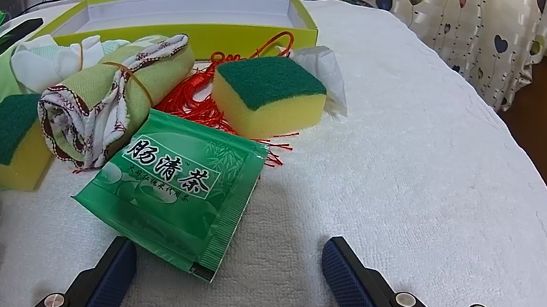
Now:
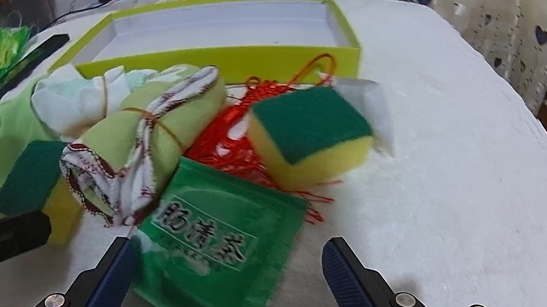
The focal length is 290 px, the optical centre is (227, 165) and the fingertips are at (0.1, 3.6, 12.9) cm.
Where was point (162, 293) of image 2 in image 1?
[129, 219]
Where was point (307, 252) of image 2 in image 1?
[269, 190]
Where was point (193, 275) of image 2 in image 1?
[160, 202]
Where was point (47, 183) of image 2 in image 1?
[22, 127]
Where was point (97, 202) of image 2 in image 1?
[68, 149]
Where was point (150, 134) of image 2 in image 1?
[125, 84]
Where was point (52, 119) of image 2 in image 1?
[28, 79]
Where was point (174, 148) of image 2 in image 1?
[145, 101]
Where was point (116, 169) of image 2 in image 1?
[93, 106]
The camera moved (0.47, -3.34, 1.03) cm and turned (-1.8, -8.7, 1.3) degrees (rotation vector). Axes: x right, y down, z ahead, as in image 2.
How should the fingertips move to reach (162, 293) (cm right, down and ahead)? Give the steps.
In image 1: (129, 219)
Lens distortion: too large to triangulate
Estimated depth ~ 11.1 cm
Right of the camera ~ -2.7 cm
Down from the camera ~ 5.3 cm
Offset = (right, down, depth) - fingertips = (-2.7, 5.3, 11.1) - (0.1, 3.6, 12.9) = (-2.8, 1.7, -1.8) cm
Between the fingers? maybe
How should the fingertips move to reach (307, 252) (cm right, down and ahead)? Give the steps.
In image 1: (269, 190)
Lens distortion: too large to triangulate
Estimated depth ~ 12.7 cm
Right of the camera ~ 3.8 cm
Down from the camera ~ 4.0 cm
Offset = (right, down, depth) - fingertips = (3.8, 4.0, 12.7) - (0.1, 3.6, 12.9) = (3.7, 0.4, -0.2) cm
Between the fingers? maybe
